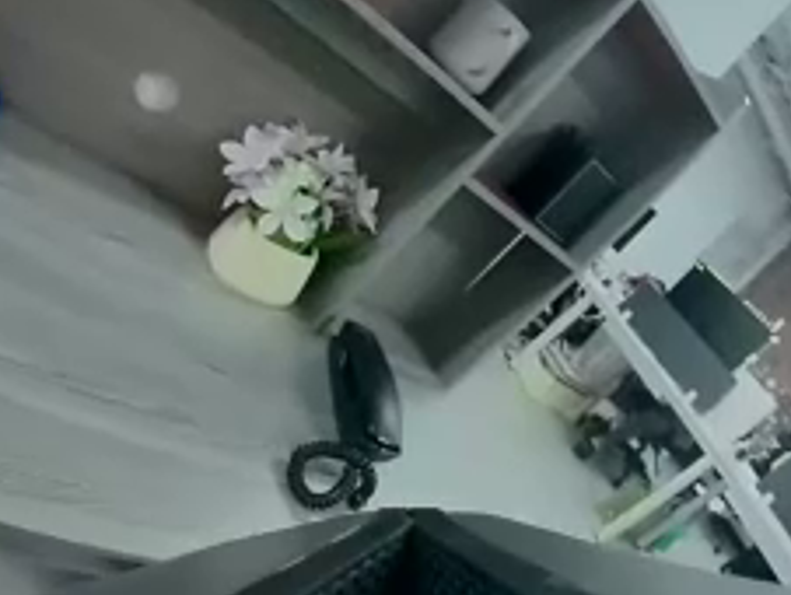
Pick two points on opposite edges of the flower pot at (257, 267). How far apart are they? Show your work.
True size ≈ 12.1 cm
Edges: (215, 236), (301, 290)
Size in the image = sqrt((301 - 215)^2 + (290 - 236)^2) = 102 px
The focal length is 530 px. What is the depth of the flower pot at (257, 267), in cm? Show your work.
Distance from the camera = focal length * true size / size in the image = 530 * 12.1 / 102 = 62.9 cm
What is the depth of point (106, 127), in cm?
57.7
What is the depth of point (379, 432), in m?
0.507
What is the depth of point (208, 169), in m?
0.644
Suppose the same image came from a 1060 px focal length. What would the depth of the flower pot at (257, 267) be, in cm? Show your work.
Distance from the camera = focal length * true size / size in the image = 1060 * 12.1 / 102 = 125.7 cm
